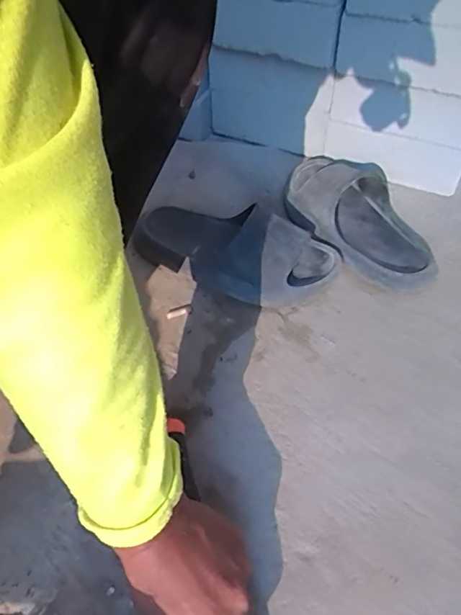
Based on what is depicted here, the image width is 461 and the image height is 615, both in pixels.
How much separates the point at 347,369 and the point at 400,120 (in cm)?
33.4

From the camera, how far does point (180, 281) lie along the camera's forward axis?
1.890 feet

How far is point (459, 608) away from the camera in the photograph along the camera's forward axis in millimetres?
367

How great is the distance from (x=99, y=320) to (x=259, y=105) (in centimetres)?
57.1

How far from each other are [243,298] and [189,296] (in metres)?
0.066

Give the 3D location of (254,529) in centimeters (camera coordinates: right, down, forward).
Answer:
(2.1, 18.9, 40.7)

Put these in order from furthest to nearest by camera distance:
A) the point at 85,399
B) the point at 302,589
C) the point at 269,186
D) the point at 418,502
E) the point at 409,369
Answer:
the point at 269,186 → the point at 409,369 → the point at 418,502 → the point at 302,589 → the point at 85,399

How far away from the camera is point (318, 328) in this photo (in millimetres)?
541

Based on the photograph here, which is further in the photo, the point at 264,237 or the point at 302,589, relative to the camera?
the point at 264,237

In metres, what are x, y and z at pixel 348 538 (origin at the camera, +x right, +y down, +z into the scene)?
(0.099, 0.195, 0.403)

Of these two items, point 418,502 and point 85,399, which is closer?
point 85,399

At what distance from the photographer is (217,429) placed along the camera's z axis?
47.2 cm

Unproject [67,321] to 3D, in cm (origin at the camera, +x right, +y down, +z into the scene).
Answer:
(-7.4, 0.6, 21.7)

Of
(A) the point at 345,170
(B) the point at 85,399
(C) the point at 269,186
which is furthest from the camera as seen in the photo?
(C) the point at 269,186

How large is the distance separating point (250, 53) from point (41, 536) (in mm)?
623

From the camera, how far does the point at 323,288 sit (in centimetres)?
53.2

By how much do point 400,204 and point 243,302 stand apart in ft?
0.938

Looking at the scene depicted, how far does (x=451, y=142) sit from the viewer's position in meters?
0.591

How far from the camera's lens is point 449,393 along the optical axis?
486mm

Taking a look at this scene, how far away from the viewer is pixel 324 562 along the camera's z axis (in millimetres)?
393

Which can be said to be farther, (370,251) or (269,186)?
(269,186)

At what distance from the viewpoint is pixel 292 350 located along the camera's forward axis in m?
0.531

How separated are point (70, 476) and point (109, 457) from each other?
31mm
